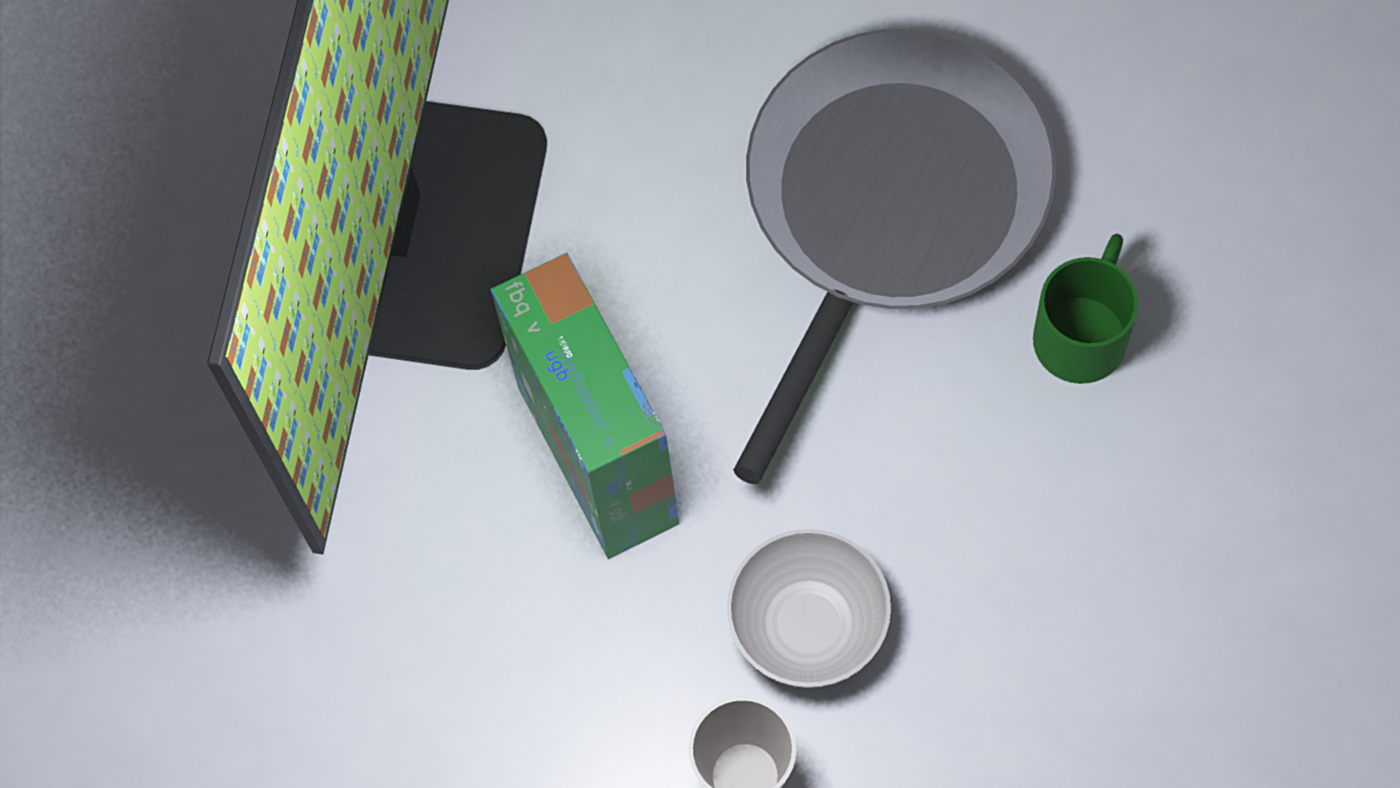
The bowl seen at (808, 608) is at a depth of 2.08 m.
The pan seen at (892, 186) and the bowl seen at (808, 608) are 0.35 m apart.
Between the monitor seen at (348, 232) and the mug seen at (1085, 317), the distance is 0.59 m.
